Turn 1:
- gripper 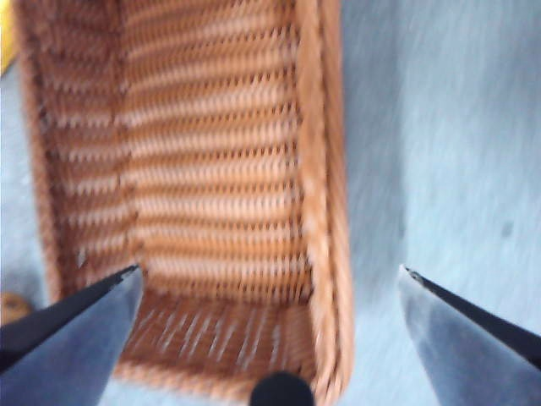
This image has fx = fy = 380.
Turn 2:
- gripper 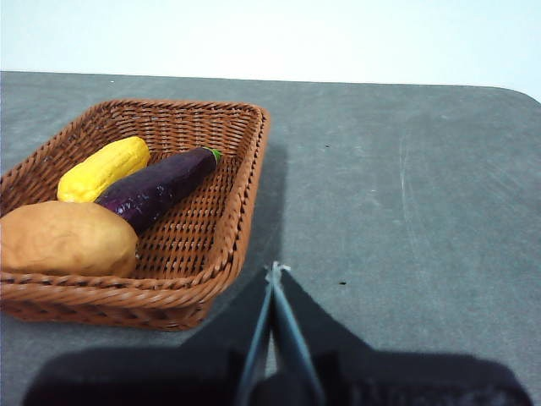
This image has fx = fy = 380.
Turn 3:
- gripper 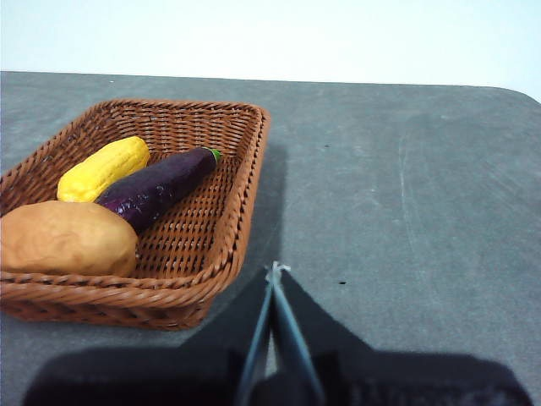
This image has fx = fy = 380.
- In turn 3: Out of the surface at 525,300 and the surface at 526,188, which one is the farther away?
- the surface at 526,188
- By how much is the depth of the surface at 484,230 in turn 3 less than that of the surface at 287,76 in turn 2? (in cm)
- 36.2 cm
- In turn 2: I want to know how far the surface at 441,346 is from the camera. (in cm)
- 24.8 cm
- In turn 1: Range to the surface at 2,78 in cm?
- 31.8 cm
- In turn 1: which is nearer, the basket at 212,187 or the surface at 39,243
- the basket at 212,187
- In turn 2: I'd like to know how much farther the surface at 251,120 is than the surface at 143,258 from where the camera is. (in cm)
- 11.2 cm
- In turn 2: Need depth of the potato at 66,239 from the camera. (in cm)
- 22.4 cm
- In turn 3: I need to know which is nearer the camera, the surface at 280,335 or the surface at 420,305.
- the surface at 280,335
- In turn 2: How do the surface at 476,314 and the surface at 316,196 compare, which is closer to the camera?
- the surface at 476,314
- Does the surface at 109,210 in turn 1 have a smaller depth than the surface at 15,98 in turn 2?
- yes
